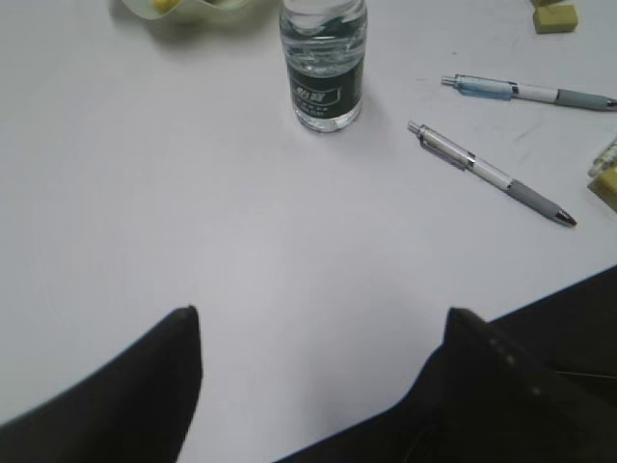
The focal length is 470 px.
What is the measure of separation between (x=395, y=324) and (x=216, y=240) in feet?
0.489

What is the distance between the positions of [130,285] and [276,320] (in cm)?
11.5

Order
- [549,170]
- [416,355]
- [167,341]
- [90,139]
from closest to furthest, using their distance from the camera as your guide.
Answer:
[167,341] → [416,355] → [549,170] → [90,139]

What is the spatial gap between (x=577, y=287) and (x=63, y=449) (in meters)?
0.361

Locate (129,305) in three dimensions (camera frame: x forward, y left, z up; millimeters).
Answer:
(355, 133, -68)

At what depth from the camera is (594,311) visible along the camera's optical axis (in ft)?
1.108

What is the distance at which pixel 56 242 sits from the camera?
377 mm

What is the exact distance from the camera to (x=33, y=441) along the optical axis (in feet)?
0.213

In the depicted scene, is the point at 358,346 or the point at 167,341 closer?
the point at 167,341

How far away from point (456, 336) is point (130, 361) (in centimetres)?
6.8

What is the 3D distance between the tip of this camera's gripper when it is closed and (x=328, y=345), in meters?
0.224

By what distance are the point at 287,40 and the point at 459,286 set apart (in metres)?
0.209

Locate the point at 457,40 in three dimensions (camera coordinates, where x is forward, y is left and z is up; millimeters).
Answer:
(422, -132, 153)

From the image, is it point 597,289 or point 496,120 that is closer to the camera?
point 597,289

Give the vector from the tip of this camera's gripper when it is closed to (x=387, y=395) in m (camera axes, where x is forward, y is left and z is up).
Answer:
(0.201, -0.051, -0.091)

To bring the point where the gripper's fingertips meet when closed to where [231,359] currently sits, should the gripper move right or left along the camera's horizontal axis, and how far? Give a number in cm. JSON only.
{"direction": "left", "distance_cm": 5.7}

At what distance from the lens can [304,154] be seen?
39.1 cm

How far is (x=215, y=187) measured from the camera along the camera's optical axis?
38.6cm

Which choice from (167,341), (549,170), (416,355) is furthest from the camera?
(549,170)

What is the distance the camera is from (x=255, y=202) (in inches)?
14.92

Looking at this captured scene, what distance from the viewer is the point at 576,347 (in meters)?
0.329

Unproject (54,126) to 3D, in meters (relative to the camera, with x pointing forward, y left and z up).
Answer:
(0.417, 0.222, 0.075)

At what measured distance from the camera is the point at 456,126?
0.392 metres

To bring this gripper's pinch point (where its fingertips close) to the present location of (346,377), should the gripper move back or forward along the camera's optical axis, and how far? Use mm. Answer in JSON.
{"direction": "forward", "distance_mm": 207}

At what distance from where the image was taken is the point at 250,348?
0.338 metres

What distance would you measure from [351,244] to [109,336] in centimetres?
19.0
